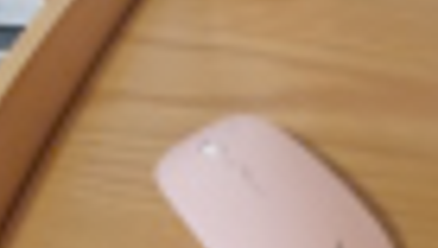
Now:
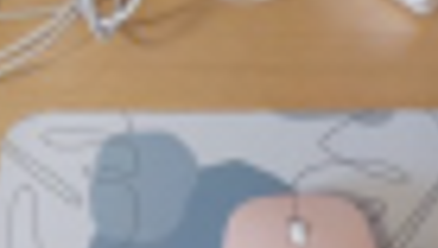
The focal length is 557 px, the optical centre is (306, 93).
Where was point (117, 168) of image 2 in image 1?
out of view
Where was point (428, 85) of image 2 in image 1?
out of view
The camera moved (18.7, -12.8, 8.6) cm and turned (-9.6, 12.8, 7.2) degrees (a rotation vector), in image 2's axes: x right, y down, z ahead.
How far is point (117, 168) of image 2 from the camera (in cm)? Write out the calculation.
In image 1: out of view, so can't triangulate
Depth by eye ≈ 24.2 cm
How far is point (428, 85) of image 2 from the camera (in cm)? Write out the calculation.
In image 1: out of view, so can't triangulate
Depth by eye ≈ 28.4 cm
